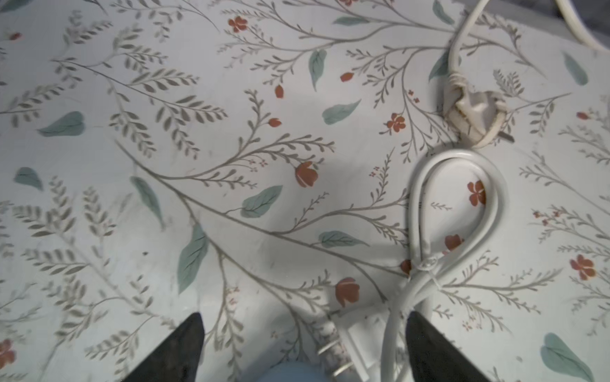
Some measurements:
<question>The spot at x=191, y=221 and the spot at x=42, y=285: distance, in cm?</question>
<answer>It's about 9.4 centimetres.</answer>
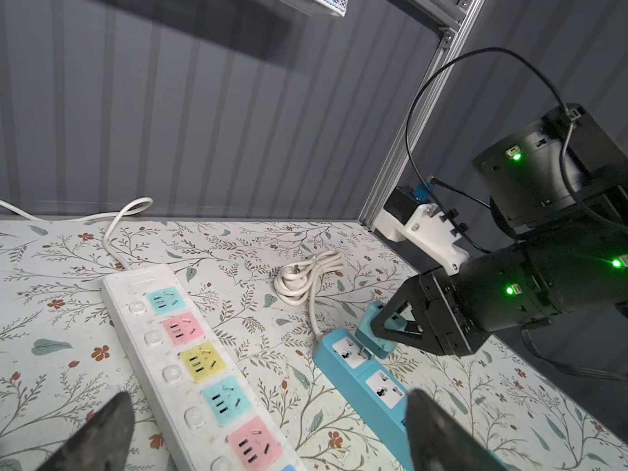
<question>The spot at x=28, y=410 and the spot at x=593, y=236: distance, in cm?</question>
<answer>It's about 42.9 centimetres.</answer>
